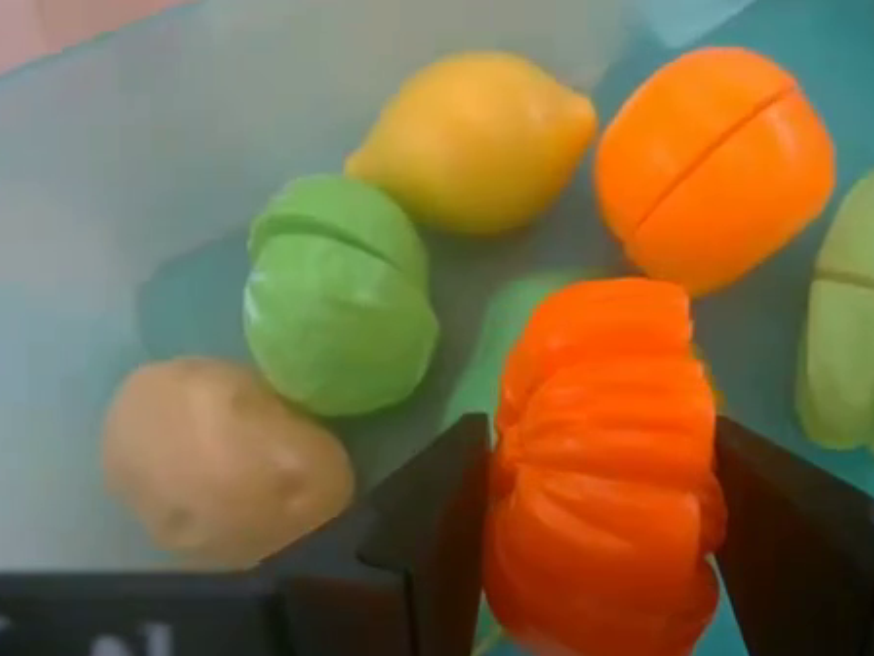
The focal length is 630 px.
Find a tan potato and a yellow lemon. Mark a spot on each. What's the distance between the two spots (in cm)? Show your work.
Tan potato: pixel (213, 457), depth ≈ 13.1 cm
Yellow lemon: pixel (471, 141), depth ≈ 14.6 cm
Difference across the image ≈ 8.8 cm
Depth difference = 14.6 − 13.1 = 1.5 cm
Total distance = √(difference across the image² + depth difference²) = √(8.8² + 1.5²) = 8.9 cm
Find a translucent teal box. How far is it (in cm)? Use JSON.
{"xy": [18, 215], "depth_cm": 18.8}
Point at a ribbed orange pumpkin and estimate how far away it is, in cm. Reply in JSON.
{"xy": [601, 479], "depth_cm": 8.6}
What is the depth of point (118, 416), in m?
0.13
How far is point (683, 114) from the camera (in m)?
0.14
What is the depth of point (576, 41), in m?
0.20
